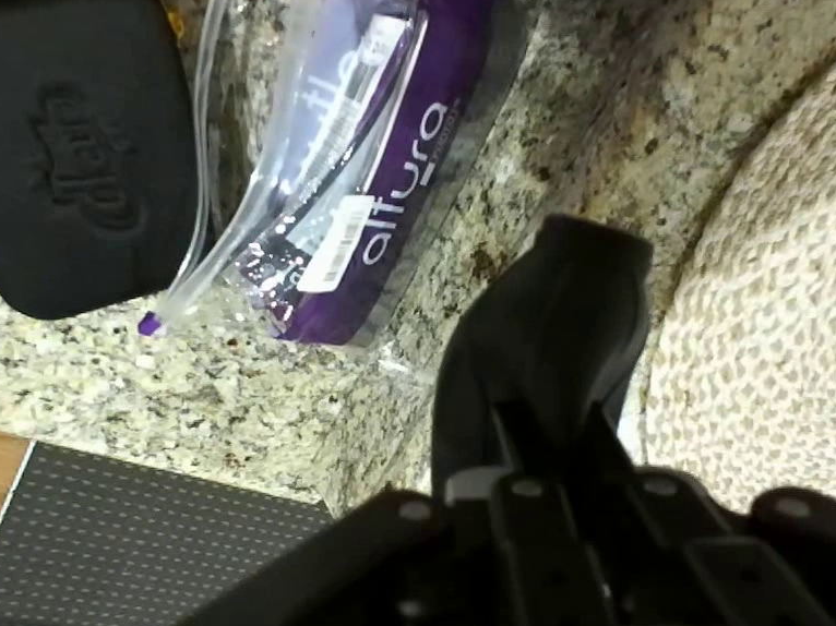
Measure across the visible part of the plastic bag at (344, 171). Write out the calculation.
True span ≈ 8.4 cm
Edges: (265, 134), (423, 208)
Span in pixels = sqrt((423 - 265)^2 + (208 - 134)^2) = 174 px
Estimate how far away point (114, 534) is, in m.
1.511
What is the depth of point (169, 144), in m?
0.330
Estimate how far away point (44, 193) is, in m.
0.320
